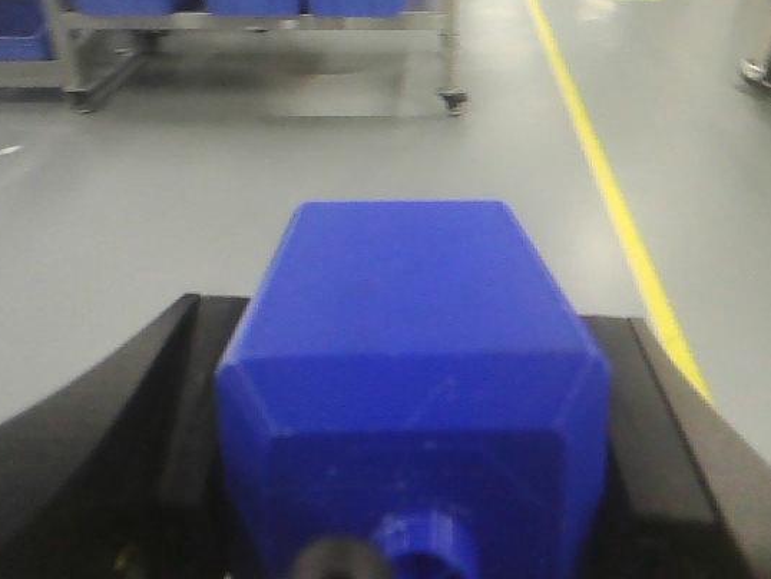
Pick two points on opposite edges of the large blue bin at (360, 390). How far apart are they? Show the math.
Physical size ≈ 4.3 cm
Opposite edges: (218, 390), (608, 390)
Size in pixels = 608 − 218 = 390 px
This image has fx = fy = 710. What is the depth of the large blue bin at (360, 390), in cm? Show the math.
Distance from the camera = focal length × physical size ÷ size in pixels = 710 × 4.3 ÷ 390 = 7.8 cm
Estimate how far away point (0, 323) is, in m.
1.663
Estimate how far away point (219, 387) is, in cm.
7.9
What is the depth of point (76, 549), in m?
0.068
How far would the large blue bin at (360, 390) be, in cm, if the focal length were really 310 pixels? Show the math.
Distance from the camera = focal length × physical size ÷ size in pixels = 310 × 4.3 ÷ 390 = 3.4 cm
